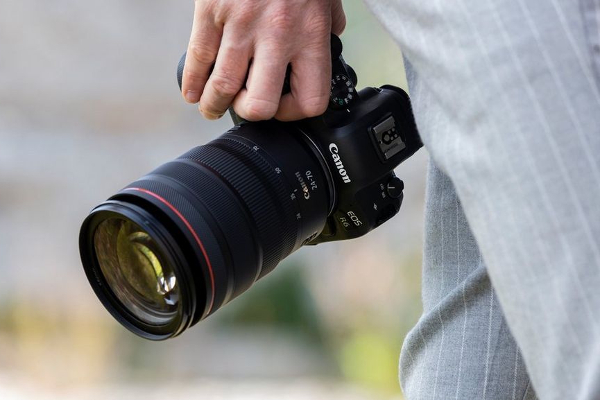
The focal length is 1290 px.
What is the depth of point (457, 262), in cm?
74.7
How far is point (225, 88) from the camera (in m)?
0.752
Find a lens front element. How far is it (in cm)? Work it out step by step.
Pixel: (136, 272)
Edge pixels: (103, 220), (171, 322)
Apparent size = sqrt((171 - 103)^2 + (322 - 220)^2) = 123 px
Actual size ≈ 7.0 cm
Depth = focal length * actual size / apparent size = 1290 * 7.0 / 123 = 73.4 cm
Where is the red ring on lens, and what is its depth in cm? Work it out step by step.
Pixel: (189, 229)
Edge pixels: (145, 188), (213, 303)
Apparent size = sqrt((213 - 145)^2 + (303 - 188)^2) = 134 px
Actual size ≈ 7.2 cm
Depth = focal length * actual size / apparent size = 1290 * 7.2 / 134 = 69.3 cm
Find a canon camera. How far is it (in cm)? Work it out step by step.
Pixel: (246, 204)
Edge pixels: (96, 290), (410, 113)
Apparent size = sqrt((410 - 96)^2 + (290 - 113)^2) = 360 px
Actual size ≈ 20.7 cm
Depth = focal length * actual size / apparent size = 1290 * 20.7 / 360 = 74.2 cm
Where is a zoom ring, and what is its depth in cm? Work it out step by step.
Pixel: (254, 195)
Edge pixels: (218, 138), (290, 251)
Apparent size = sqrt((290 - 218)^2 + (251 - 138)^2) = 134 px
Actual size ≈ 7.7 cm
Depth = focal length * actual size / apparent size = 1290 * 7.7 / 134 = 74.1 cm
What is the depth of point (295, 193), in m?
0.755
